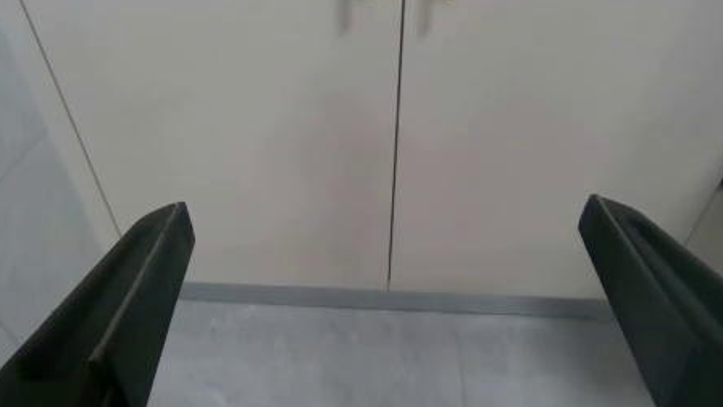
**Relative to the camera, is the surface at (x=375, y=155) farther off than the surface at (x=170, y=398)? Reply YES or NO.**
NO.

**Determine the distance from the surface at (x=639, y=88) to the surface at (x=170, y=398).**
807 millimeters.

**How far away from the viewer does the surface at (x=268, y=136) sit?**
672 millimeters.

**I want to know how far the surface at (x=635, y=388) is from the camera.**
846 millimeters.

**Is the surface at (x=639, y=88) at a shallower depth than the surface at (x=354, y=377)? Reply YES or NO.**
YES.

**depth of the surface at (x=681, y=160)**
663 millimeters.

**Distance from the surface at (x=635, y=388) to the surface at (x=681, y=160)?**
401 millimeters.

